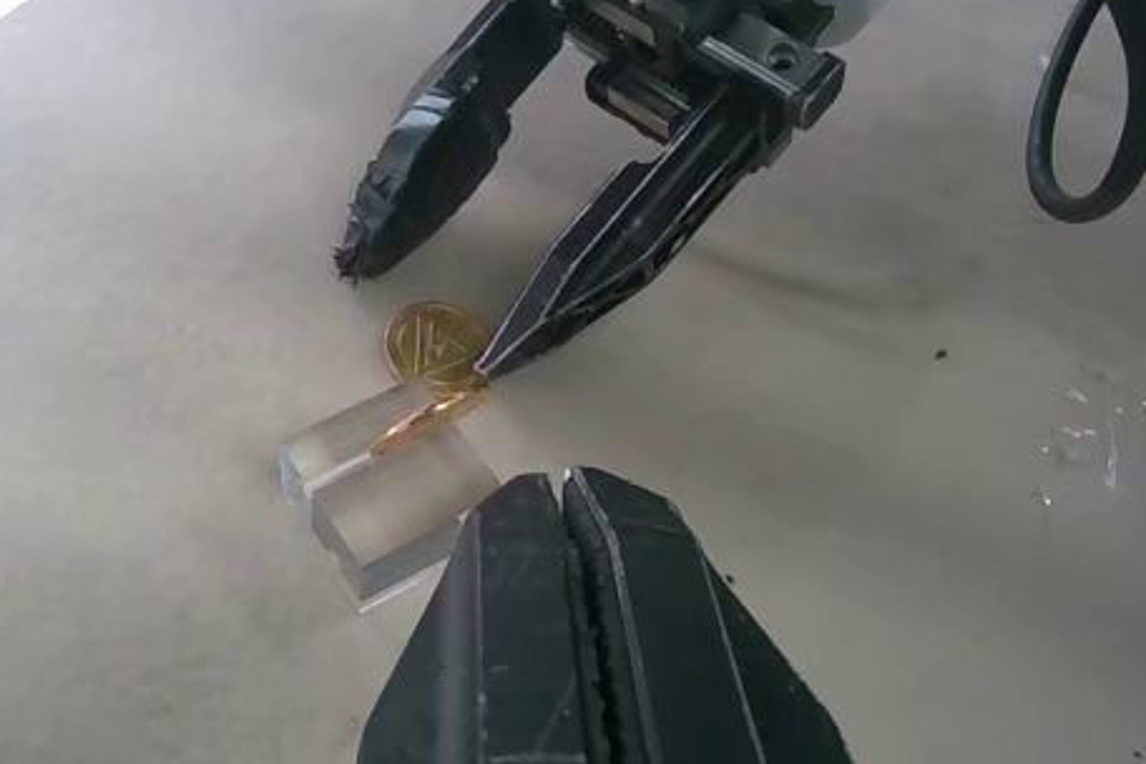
- What would you say the width of the gold coin at (436,343) is in millimeters? Roughly is fine.
- 20 millimeters.
